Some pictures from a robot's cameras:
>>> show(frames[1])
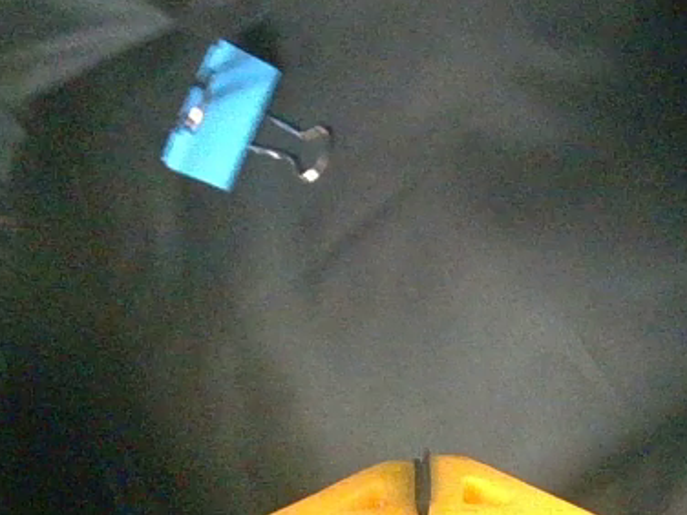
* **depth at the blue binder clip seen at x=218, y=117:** 0.296 metres
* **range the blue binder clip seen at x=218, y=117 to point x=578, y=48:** 0.143 metres
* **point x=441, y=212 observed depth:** 0.255 metres
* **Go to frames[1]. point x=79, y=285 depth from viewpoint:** 0.319 metres
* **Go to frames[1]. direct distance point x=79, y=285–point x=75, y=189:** 0.043 metres
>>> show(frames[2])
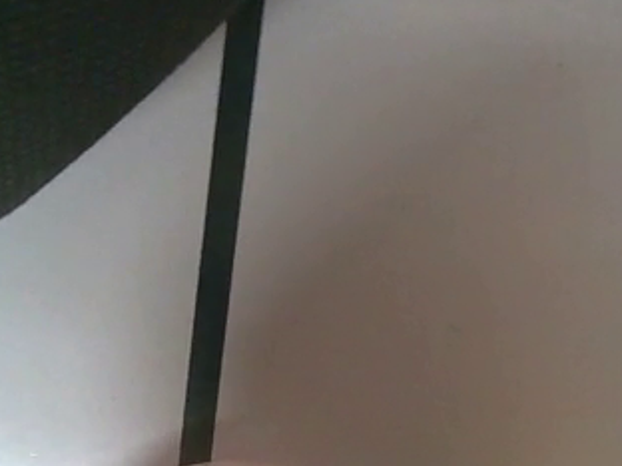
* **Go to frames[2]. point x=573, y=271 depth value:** 0.088 metres
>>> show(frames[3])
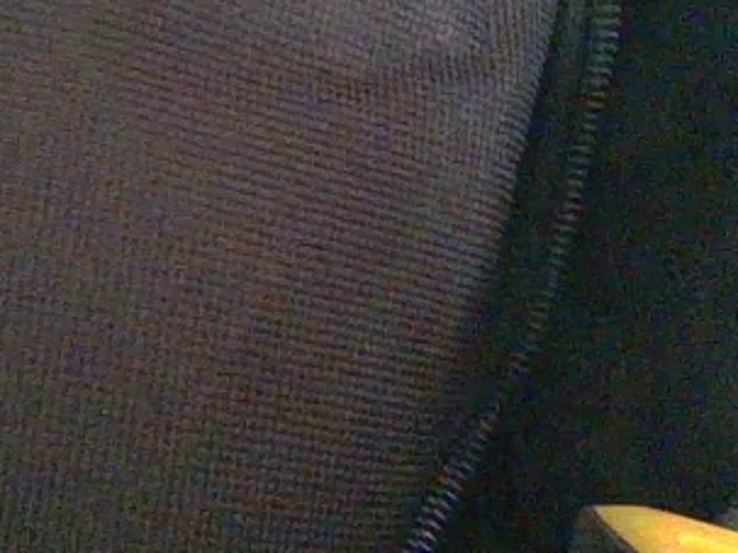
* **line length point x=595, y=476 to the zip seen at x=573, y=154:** 0.037 metres
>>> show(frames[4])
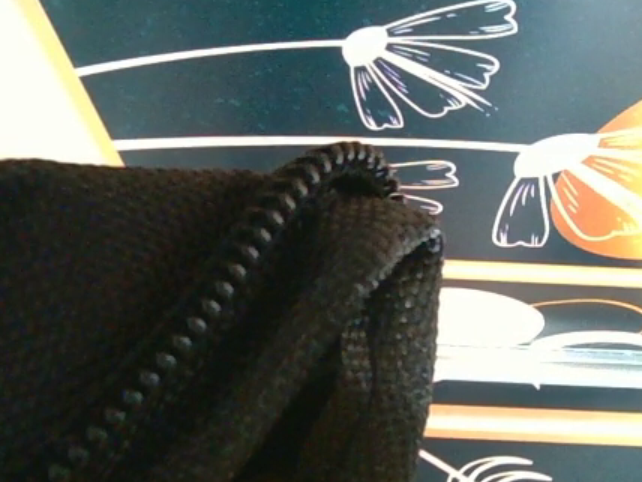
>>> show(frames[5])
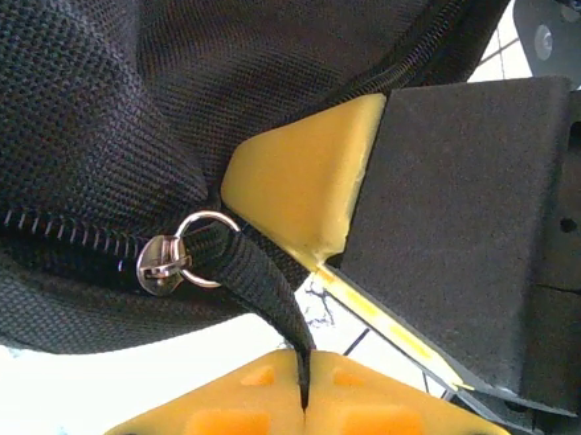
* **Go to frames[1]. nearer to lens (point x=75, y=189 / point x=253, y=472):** point x=253, y=472
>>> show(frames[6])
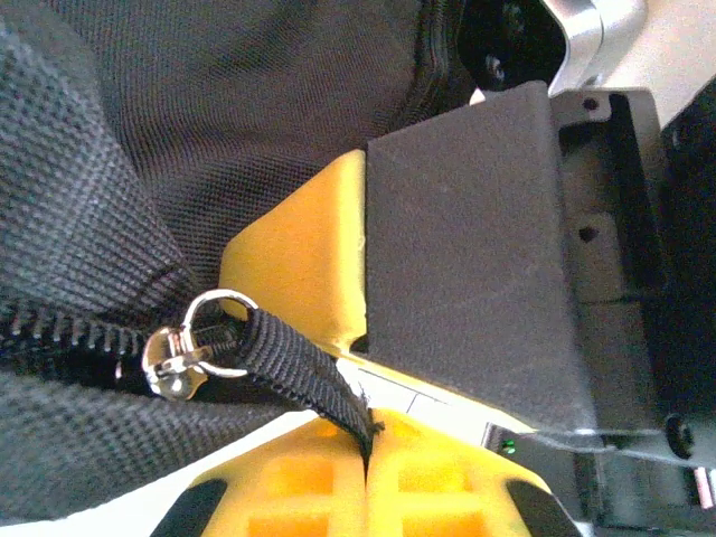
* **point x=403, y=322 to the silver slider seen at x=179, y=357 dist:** 0.032 metres
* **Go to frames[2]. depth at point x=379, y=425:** 0.092 metres
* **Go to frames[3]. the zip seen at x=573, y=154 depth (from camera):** 0.118 metres
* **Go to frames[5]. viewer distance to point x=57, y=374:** 0.169 metres
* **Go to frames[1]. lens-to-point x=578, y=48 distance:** 0.238 metres
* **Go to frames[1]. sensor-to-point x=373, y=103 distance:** 0.277 metres
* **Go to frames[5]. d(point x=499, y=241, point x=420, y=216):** 0.014 metres
